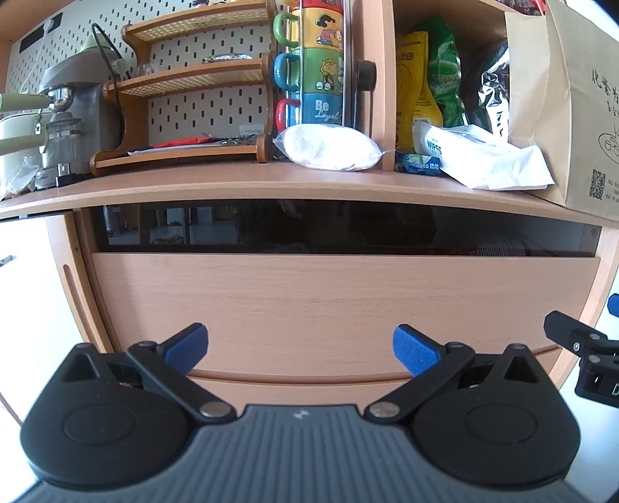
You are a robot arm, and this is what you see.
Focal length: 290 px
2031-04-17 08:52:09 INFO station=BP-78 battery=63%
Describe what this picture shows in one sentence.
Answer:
A black gripper with blue fingertips faces a light wooden cabinet whose counter holds a metal appliance, a small wooden shelf unit, stacked colourful mugs, assorted packets and a paper bag.
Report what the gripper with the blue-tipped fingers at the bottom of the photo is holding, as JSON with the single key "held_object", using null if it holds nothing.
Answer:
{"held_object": null}
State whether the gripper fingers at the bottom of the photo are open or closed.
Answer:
Spread open
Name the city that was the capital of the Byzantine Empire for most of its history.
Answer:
Constantinople was the capital of the Byzantine Empire for most of its history.
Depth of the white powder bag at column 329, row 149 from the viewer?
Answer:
Looks like 27.5 centimetres.
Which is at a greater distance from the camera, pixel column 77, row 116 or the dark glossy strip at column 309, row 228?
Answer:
Pixel column 77, row 116, I'd say.
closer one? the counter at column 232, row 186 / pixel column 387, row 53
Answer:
The counter at column 232, row 186, I think.
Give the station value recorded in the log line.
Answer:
BP-78
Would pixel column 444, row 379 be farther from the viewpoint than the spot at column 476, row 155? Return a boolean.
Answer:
False
